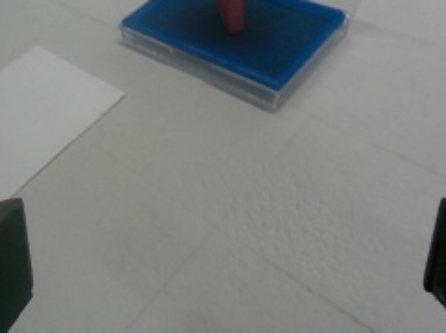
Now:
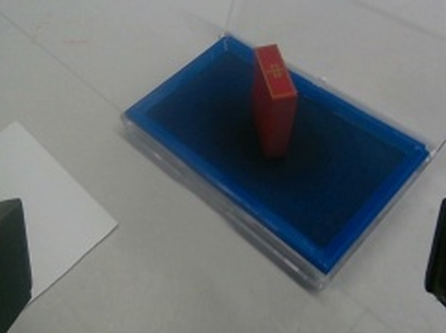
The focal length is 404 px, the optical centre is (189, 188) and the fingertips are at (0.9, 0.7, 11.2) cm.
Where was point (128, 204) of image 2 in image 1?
[130, 82]
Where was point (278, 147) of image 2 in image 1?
[237, 22]
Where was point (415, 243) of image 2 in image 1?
[343, 76]
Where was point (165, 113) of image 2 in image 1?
[152, 19]
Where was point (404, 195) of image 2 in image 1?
[333, 50]
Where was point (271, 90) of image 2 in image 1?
out of view
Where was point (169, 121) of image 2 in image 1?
[156, 22]
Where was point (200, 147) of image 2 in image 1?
[181, 33]
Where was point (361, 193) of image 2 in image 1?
[300, 43]
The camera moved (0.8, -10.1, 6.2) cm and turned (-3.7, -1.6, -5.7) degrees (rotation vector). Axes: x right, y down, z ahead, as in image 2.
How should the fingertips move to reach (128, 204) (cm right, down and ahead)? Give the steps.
Same point in image 1: (130, 82)
Lens distortion: small
Corrected for the turn = (130, 82) rotated by (3.7, 1.6, 5.7) degrees = (153, 49)
Disparity in y = 49 − 204 = -155 px
Pixels from centre = 49 − 188 = -139 px
Depth = (focal length × move down − pixels from centre × move ahead) ÷ disparity = (404 × (-10.1) − (-139) × 6.2) ÷ (-155) = (-4080.4 − (-861.8)) ÷ (-155) = -3218.6 ÷ (-155) = 20.8 cm
Right of the camera = (x − centre x) × depth ÷ focal length = (128 − 189) × 20.8 ÷ 404 = -3.1 cm
Down from the camera = (y − centre y) × depth ÷ focal length = (204 − 188) × 20.8 ÷ 404 = 0.8 cm
Offset = (right, down, depth) − fingertips = (-3.1, 0.8, 20.8) − (0.9, 0.7, 11.2) = (-4.0, 0.1, 9.6) cm
Between the fingers? no
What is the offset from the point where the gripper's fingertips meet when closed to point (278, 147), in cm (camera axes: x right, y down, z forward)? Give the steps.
Same point in image 1: (237, 22)
Lens distortion: small
Corrected for the turn = (237, 22) rotated by (3.7, 1.6, 5.7) degrees = (268, -4)
Disparity in y = -4 − 147 = -151 px
Pixels from centre = -4 − 188 = -192 px
Depth = (focal length × move down − pixels from centre × move ahead) ÷ disparity = (404 × (-10.1) − (-192) × 6.2) ÷ (-151) = (-4080.4 − (-1190.4)) ÷ (-151) = -2890 ÷ (-151) = 19.1 cm
Right of the camera = (x − centre x) × depth ÷ focal length = (278 − 189) × 19.1 ÷ 404 = 4.2 cm
Down from the camera = (y − centre y) × depth ÷ focal length = (147 − 188) × 19.1 ÷ 404 = -1.9 cm
Offset = (right, down, depth) − fingertips = (4.2, -1.9, 19.1) − (0.9, 0.7, 11.2) = (3.3, -2.6, 7.9) cm
Between the fingers? no
